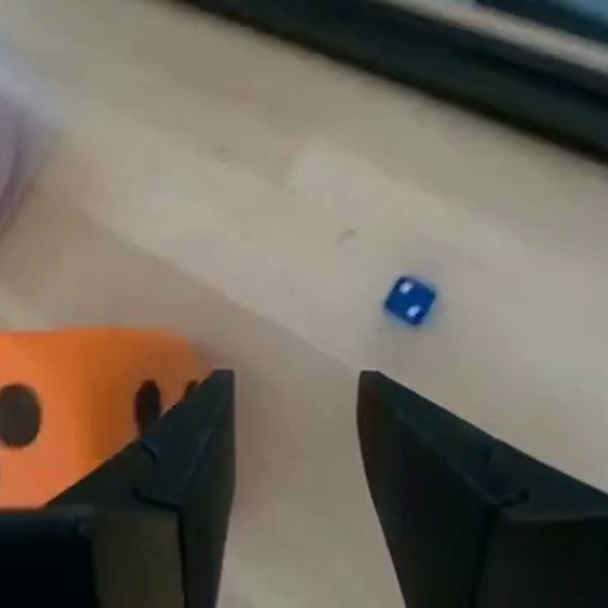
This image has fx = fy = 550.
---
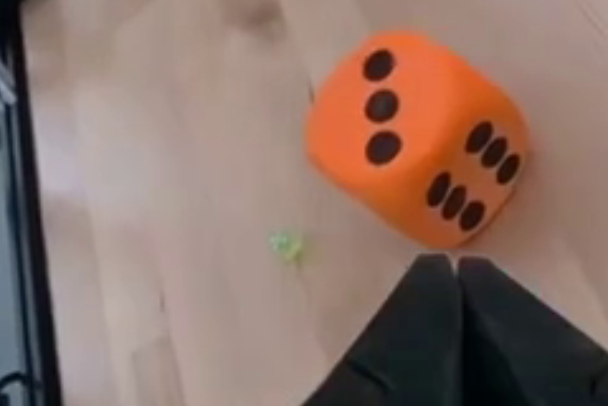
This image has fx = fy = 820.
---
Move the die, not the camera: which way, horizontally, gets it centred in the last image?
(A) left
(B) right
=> (A) left
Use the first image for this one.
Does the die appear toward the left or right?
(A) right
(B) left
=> (A) right
